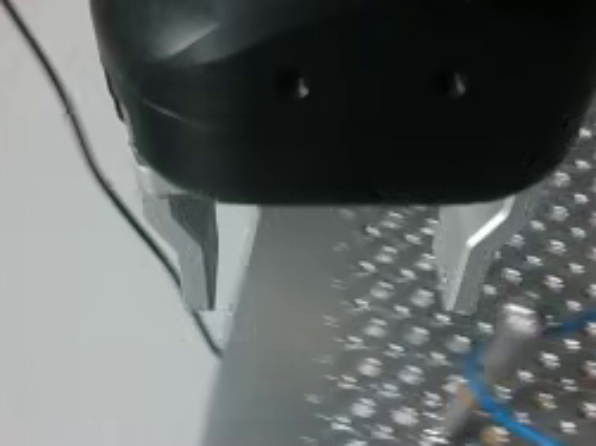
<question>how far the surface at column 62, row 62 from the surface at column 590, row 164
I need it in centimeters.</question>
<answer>Around 31.0 centimetres</answer>
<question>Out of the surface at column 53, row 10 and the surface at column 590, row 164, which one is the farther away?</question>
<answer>The surface at column 53, row 10</answer>
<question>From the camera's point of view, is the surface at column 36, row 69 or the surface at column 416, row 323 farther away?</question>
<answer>The surface at column 36, row 69</answer>
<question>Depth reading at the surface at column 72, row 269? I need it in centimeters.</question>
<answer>Around 37.9 centimetres</answer>
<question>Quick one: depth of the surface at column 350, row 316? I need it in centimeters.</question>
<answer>Around 36.0 centimetres</answer>
